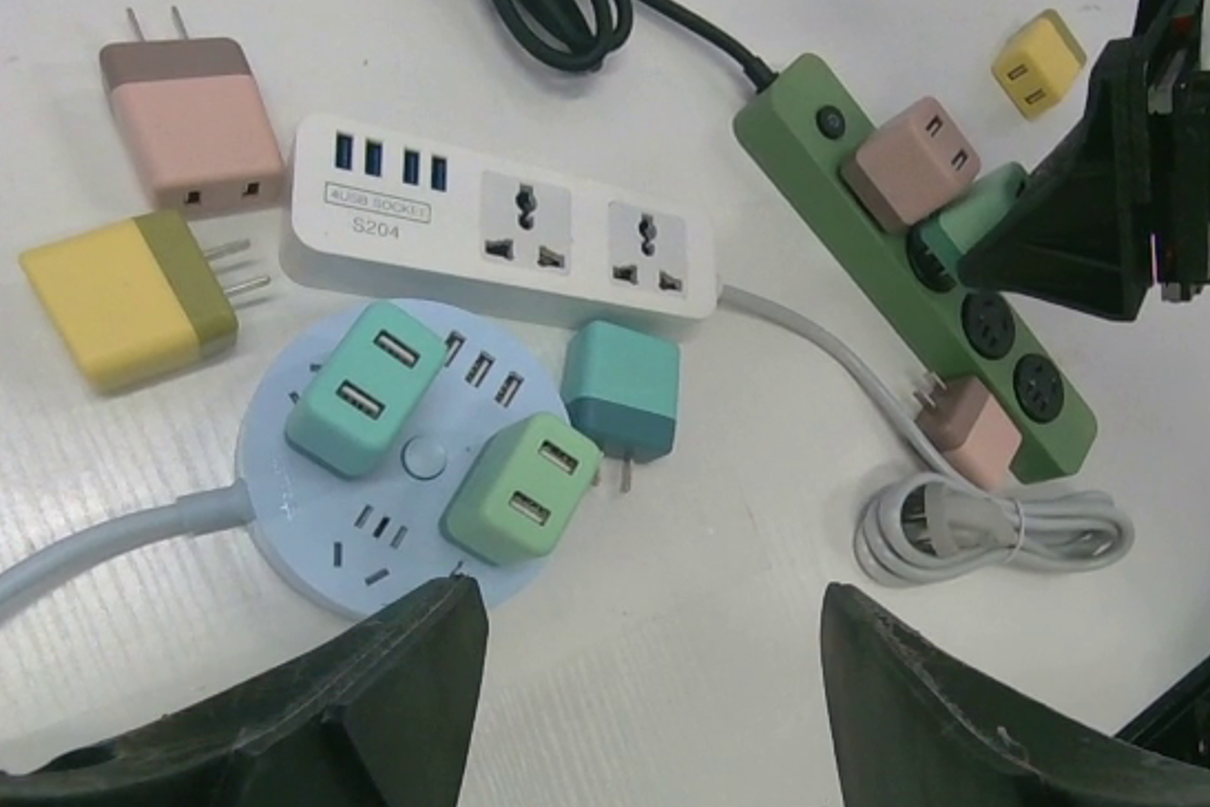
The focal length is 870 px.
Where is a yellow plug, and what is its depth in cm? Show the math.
Pixel: (138, 304)
Opposite edges: (126, 219), (177, 367)
Apparent span = sqrt((177 - 126)^2 + (367 - 219)^2) = 157 px
Physical span ≈ 4.4 cm
Depth = focal length * physical span / apparent span = 870 * 4.4 / 157 = 24.4 cm
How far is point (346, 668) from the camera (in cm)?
9.9
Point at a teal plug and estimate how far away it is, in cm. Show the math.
Pixel: (348, 418)
Opposite edges: (320, 461), (413, 316)
Apparent span = sqrt((413 - 320)^2 + (461 - 316)^2) = 172 px
Physical span ≈ 4.9 cm
Depth = focal length * physical span / apparent span = 870 * 4.9 / 172 = 24.8 cm
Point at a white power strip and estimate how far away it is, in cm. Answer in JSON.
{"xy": [397, 213], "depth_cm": 28.5}
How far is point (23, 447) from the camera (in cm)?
25.1
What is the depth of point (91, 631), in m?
0.253
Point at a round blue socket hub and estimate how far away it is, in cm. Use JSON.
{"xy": [352, 545], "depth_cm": 26.6}
